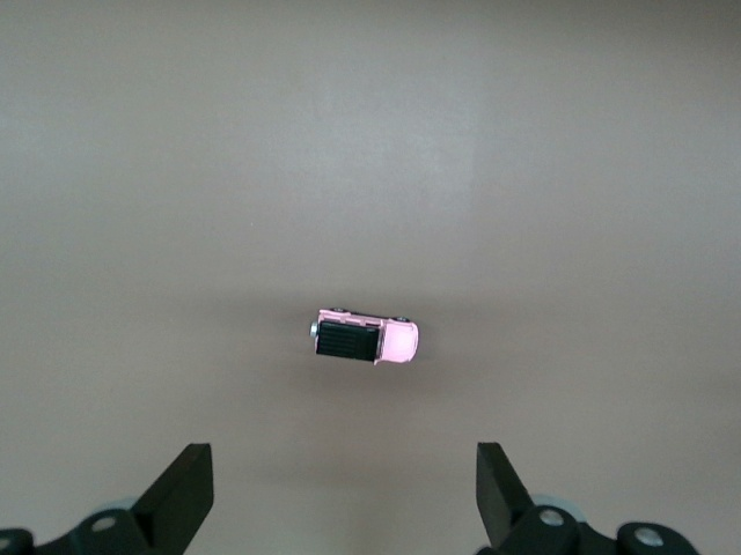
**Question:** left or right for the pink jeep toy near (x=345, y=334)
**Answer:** Compared with the jaws, the pink jeep toy near (x=345, y=334) is off to the left.

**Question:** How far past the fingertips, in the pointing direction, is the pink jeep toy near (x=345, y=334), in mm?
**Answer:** For the fingertips to be even with the pink jeep toy near (x=345, y=334), the arm must advance 365 mm.

